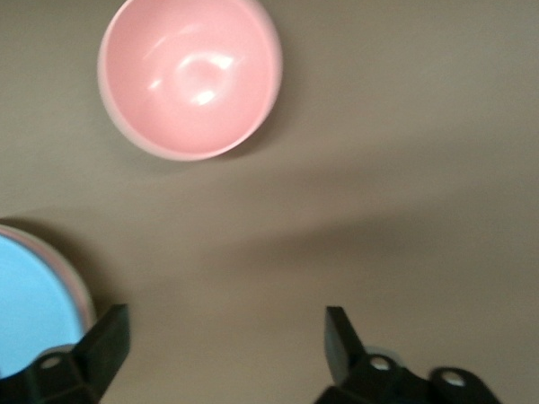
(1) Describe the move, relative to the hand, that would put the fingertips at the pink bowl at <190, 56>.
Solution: Left 43 millimetres, up 160 millimetres and forward 159 millimetres
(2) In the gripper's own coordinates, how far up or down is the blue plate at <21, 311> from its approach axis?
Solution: Down 78 millimetres
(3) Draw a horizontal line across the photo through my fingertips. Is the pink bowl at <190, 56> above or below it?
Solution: Above
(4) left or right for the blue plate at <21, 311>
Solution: Left
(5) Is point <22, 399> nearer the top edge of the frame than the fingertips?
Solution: No
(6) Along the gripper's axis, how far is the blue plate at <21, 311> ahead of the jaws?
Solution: 164 millimetres
